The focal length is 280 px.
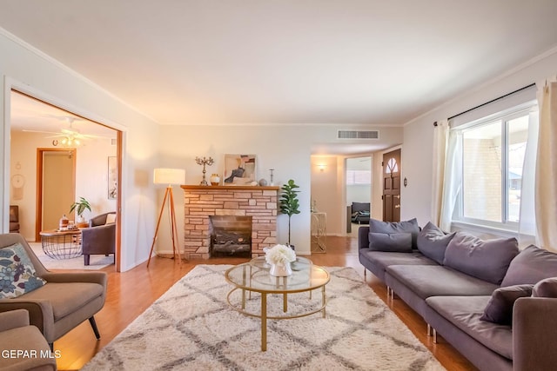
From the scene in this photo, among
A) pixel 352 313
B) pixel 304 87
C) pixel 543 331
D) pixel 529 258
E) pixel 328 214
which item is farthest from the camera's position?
pixel 328 214

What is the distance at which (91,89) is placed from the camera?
11.0 ft

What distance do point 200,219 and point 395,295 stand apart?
10.9ft

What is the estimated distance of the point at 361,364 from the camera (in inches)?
75.6

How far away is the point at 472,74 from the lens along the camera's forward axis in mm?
2992

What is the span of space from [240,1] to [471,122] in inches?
126

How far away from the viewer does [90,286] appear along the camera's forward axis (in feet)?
7.29

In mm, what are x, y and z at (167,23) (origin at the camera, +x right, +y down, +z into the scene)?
(-845, -1232, 2111)

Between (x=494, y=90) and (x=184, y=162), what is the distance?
480 centimetres

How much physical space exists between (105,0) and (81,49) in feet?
3.11

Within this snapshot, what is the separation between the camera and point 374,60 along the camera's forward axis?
2689 millimetres

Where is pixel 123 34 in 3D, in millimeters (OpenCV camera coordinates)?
(-1257, -1226, 2244)

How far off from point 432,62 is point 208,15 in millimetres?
2154

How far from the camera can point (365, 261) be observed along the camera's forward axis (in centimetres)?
377

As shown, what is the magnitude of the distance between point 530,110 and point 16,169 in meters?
9.08

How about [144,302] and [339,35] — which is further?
[144,302]

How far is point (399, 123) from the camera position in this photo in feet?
17.2

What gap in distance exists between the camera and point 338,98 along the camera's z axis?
3.81m

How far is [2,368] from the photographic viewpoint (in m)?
1.13

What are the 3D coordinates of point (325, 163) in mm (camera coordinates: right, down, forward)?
(1255, -587, 7477)

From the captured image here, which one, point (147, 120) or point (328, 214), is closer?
point (147, 120)

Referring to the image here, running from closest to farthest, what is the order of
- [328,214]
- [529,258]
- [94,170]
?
1. [529,258]
2. [94,170]
3. [328,214]

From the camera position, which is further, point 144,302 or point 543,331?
point 144,302
